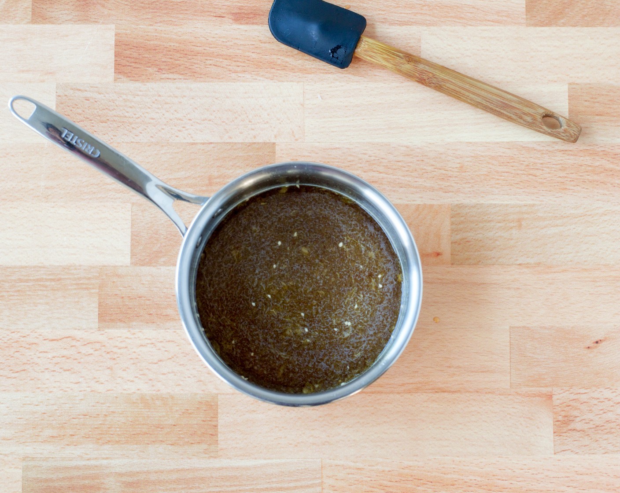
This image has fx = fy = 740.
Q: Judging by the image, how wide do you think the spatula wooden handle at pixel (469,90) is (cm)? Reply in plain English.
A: Something like 1.9 cm.
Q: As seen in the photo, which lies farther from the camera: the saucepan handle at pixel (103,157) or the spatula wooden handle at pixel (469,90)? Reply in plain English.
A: The spatula wooden handle, I'd say.
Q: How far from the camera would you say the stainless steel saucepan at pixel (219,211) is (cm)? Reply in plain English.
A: Depth: 53.3 cm.
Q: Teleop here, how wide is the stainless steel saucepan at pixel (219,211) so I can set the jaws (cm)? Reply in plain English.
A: Something like 14.0 cm.
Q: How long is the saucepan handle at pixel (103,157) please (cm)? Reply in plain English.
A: Around 14.7 cm, longest side.
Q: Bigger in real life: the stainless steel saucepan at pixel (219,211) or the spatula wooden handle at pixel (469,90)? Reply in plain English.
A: That's the stainless steel saucepan.
